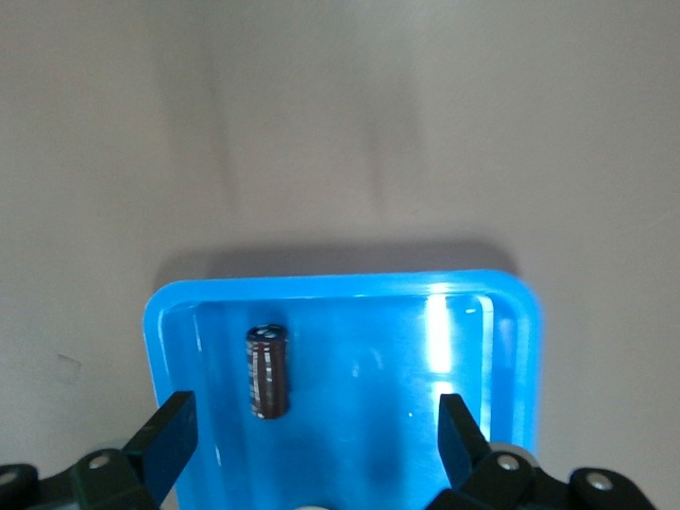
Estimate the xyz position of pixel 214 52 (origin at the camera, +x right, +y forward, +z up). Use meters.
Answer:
(-0.083, 0.263, 0.133)

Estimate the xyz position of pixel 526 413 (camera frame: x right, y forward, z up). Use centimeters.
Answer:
(12.0, 26.8, -10.1)

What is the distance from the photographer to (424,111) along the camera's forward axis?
10.26 inches

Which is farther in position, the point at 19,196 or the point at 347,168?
the point at 19,196

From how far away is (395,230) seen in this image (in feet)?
0.921

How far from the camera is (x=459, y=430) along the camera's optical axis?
12.3 centimetres

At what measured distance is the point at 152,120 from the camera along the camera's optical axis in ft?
0.910

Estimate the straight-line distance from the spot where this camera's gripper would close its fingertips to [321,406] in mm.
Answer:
163

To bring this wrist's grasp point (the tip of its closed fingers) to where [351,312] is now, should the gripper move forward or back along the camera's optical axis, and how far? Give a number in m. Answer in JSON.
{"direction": "forward", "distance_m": 0.132}

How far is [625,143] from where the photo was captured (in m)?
0.255

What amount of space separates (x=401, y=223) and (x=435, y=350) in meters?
0.096

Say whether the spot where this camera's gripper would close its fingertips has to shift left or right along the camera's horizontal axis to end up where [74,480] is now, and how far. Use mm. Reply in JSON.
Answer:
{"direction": "left", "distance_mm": 54}

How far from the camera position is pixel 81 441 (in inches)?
13.80

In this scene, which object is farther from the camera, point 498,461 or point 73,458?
point 73,458

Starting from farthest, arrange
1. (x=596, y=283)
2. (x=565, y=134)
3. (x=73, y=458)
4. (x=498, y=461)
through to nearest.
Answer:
1. (x=73, y=458)
2. (x=596, y=283)
3. (x=565, y=134)
4. (x=498, y=461)

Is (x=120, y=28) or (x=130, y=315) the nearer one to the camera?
(x=120, y=28)

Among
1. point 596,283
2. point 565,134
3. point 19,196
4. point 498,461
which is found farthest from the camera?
point 19,196

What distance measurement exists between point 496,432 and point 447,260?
5.30 inches

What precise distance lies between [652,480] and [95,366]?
0.443m

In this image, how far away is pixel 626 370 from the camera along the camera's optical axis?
0.290m

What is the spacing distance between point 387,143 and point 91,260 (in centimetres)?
23.4

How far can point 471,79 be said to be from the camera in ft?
0.832

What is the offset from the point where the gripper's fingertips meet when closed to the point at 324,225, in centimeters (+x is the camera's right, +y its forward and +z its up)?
(-0.3, 12.0, 8.6)

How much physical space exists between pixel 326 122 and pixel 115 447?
0.320 m

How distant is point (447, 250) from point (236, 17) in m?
0.203

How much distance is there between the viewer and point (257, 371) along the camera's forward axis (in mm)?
283

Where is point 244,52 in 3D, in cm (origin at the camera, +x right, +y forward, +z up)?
(-6.3, 26.2, 13.2)
